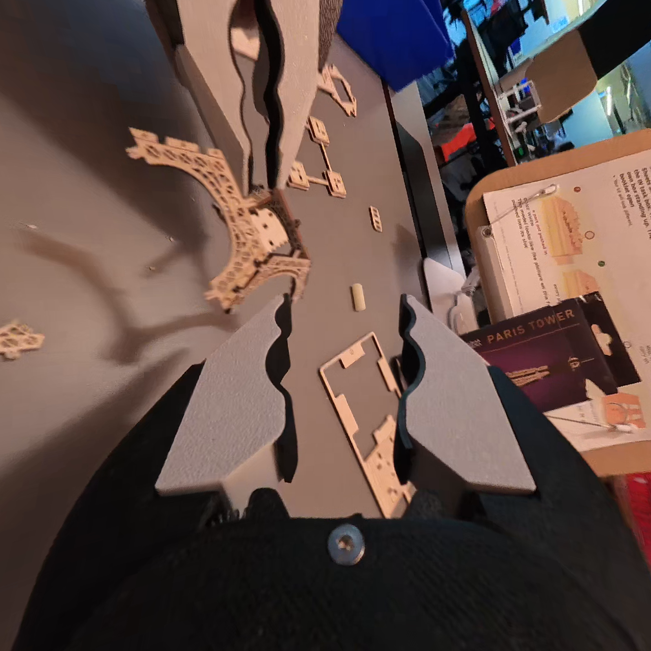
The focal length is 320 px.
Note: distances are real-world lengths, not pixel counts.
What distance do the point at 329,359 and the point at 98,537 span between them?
208mm

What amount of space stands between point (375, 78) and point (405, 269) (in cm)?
33.4

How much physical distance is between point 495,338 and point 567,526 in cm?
27.8

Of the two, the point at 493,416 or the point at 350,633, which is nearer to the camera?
the point at 350,633

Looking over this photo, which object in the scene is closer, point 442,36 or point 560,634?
point 560,634

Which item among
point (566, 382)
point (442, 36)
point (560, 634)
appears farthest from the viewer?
point (442, 36)

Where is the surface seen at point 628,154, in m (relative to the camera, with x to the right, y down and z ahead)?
(0.326, -0.183, 0.316)

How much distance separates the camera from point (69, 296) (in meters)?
0.15

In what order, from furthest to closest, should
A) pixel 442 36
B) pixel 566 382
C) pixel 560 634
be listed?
pixel 442 36, pixel 566 382, pixel 560 634

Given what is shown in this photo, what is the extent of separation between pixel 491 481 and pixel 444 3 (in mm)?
4243

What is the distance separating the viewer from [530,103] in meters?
1.62

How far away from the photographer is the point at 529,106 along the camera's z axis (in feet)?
5.45

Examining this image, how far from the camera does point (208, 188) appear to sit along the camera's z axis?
4.90 inches

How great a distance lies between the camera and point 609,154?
1.055 feet

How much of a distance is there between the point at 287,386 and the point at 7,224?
0.526ft

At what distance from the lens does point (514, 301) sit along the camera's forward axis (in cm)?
32.0

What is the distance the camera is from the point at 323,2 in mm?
148

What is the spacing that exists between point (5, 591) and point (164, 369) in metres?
0.09

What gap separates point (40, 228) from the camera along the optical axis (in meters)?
0.15

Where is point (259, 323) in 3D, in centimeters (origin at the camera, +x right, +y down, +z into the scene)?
(-2.2, 0.0, 11.1)

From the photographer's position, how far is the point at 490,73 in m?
1.71

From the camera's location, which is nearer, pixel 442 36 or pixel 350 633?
pixel 350 633

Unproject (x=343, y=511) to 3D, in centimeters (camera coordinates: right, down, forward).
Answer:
(1.5, 13.7, 23.1)
